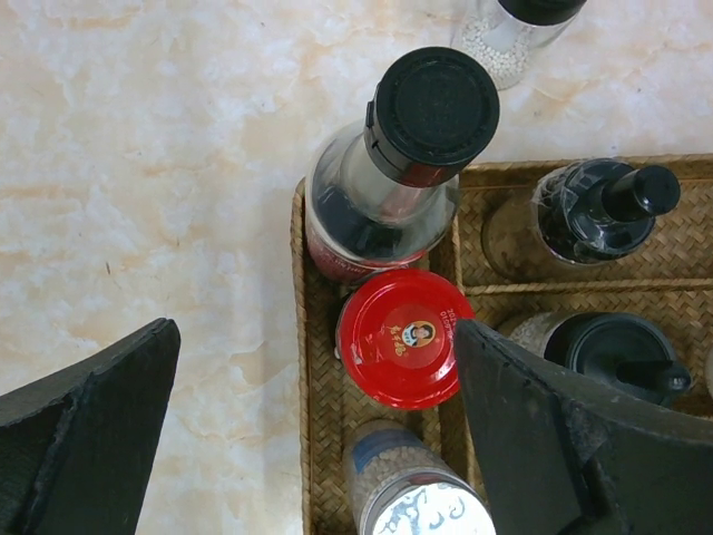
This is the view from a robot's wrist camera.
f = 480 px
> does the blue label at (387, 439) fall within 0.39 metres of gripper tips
Yes
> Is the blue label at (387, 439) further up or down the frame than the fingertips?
Down
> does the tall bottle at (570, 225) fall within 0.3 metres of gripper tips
Yes
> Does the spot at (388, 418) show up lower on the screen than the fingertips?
Yes
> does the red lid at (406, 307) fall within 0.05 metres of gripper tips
No
